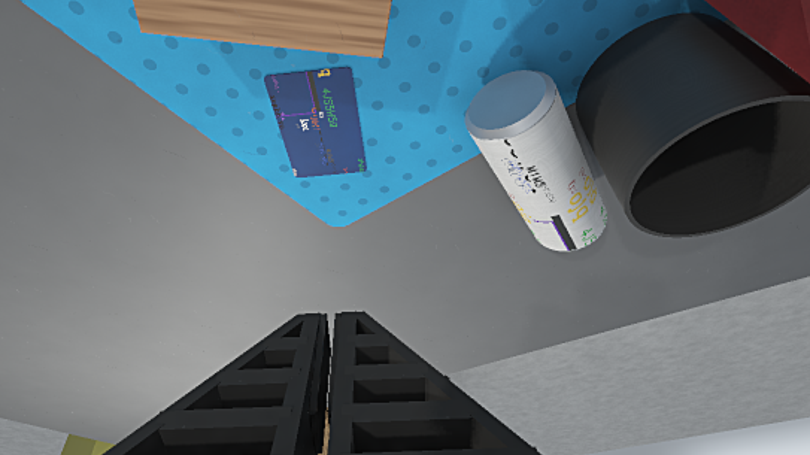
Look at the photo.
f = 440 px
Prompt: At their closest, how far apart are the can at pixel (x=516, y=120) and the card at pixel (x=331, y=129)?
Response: 6.8 centimetres.

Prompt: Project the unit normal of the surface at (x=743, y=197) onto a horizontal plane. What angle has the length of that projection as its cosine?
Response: 1 deg.

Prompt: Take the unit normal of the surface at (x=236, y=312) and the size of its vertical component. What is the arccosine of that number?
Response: 0 deg.

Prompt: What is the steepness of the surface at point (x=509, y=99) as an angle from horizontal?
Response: 90 deg.

